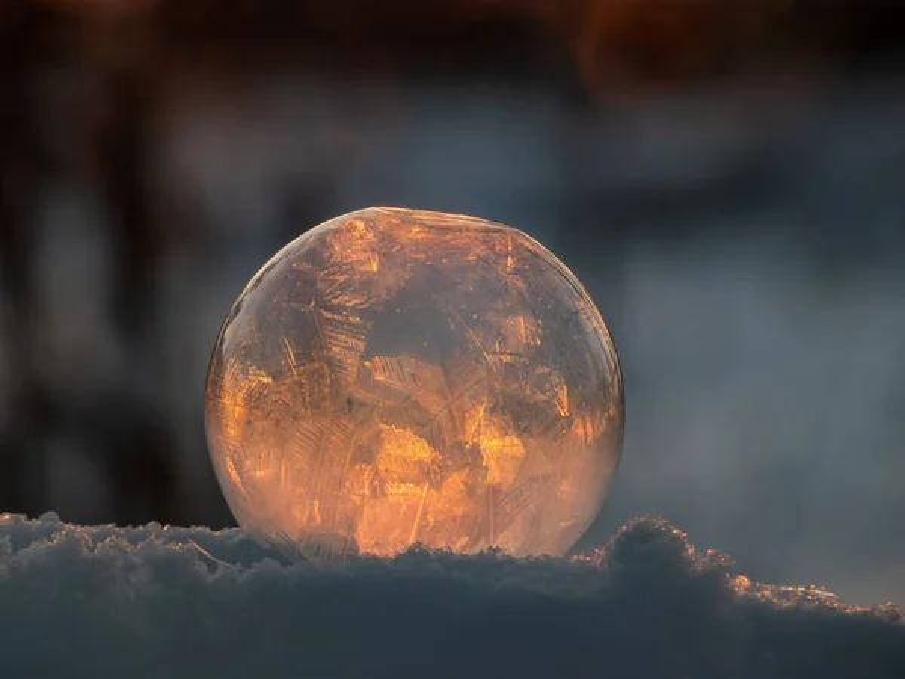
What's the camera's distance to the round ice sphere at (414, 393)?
around 20.1 cm
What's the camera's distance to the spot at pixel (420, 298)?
around 20.3 cm
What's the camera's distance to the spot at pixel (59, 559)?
around 18.8 cm
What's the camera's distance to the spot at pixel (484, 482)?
around 20.2 cm
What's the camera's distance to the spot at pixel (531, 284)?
around 21.0 cm
